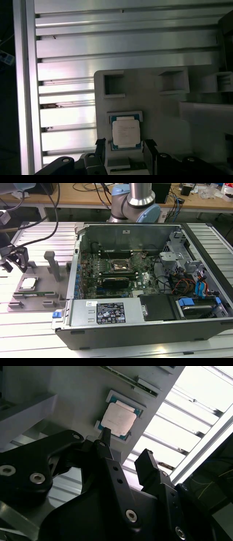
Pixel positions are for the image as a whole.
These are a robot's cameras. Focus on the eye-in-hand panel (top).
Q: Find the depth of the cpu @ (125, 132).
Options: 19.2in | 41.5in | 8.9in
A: 8.9in
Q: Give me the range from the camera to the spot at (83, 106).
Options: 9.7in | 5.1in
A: 9.7in
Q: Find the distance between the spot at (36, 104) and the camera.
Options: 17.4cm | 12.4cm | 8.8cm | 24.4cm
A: 24.4cm
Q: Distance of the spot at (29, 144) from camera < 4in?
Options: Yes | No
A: No
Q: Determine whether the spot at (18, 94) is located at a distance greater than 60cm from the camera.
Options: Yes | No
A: No
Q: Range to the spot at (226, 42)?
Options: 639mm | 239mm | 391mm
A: 239mm
